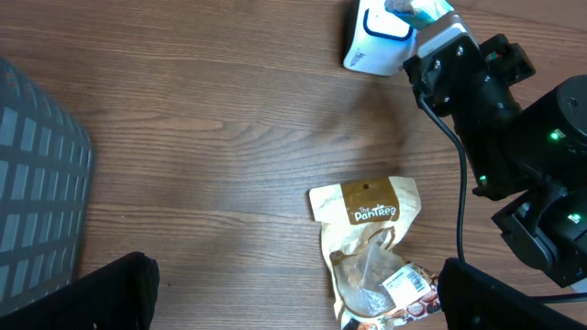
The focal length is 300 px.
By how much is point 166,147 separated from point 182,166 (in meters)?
0.033

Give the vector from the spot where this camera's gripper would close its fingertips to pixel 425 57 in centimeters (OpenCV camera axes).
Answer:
(12.0, -13.4, 17.7)

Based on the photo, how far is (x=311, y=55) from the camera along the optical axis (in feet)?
1.499

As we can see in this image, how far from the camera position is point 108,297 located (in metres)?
0.075

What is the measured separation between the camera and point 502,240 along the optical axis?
472 mm

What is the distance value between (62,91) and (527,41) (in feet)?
2.481

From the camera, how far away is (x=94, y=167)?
0.377 m

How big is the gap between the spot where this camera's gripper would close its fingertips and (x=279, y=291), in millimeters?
334

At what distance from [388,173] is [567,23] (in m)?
0.479

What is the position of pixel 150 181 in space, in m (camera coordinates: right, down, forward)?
(-0.190, 0.019, 0.391)

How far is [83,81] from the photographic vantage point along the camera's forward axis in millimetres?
393

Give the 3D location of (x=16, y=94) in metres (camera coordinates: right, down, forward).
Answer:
(-0.197, -0.050, 0.208)

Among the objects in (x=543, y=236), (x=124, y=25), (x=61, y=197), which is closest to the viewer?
(x=543, y=236)

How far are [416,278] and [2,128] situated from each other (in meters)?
0.425

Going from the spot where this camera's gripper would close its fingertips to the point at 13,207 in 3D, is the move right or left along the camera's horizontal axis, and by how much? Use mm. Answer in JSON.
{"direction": "left", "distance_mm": 206}

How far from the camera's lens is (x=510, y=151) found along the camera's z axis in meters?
0.263

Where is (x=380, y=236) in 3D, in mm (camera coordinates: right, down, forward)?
(120, 100, 420)

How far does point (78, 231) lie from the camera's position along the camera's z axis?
35.2 cm

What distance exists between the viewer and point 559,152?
0.227m

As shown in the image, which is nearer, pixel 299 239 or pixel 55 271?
pixel 55 271

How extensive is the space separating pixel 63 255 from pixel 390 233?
0.392m

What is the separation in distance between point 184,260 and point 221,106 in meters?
0.213

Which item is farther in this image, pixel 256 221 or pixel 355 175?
pixel 355 175

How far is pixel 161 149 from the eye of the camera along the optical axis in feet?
1.307

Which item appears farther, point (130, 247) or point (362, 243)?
point (362, 243)

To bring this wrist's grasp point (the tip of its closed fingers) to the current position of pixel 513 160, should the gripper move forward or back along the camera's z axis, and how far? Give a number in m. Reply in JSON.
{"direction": "forward", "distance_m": 0.167}

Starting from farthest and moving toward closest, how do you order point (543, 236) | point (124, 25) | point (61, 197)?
1. point (124, 25)
2. point (61, 197)
3. point (543, 236)
